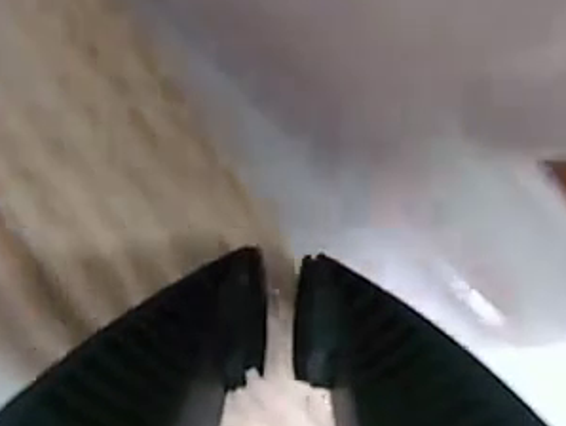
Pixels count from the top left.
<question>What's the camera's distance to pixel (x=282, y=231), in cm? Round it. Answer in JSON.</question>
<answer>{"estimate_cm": 14}</answer>
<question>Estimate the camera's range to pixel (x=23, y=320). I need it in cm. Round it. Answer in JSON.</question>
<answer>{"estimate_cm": 13}</answer>
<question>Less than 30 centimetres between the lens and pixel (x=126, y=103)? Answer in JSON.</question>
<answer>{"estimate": true}</answer>
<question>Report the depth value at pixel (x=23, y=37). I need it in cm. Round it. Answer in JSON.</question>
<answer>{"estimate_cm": 13}</answer>
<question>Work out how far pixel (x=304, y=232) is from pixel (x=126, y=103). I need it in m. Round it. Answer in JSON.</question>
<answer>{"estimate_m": 0.04}</answer>
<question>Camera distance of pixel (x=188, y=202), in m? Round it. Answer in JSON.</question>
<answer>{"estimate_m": 0.14}</answer>
